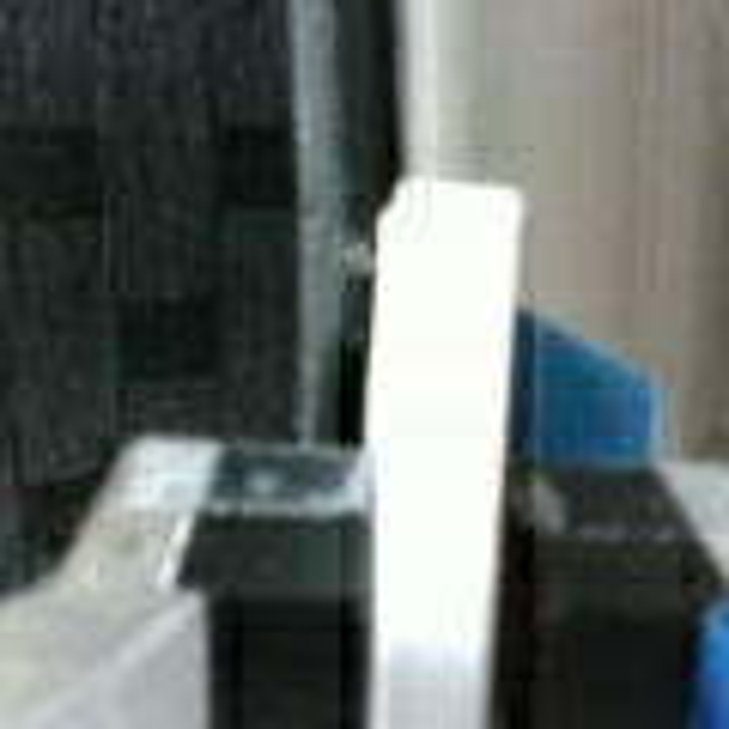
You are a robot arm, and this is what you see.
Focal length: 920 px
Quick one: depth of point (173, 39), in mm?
295 millimeters
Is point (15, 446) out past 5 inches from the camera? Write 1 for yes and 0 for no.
1
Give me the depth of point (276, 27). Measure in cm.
30.6 centimeters
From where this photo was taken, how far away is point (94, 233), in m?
0.304 meters
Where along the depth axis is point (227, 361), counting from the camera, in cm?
33.6 centimeters
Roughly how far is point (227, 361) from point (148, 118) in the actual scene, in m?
0.087 meters
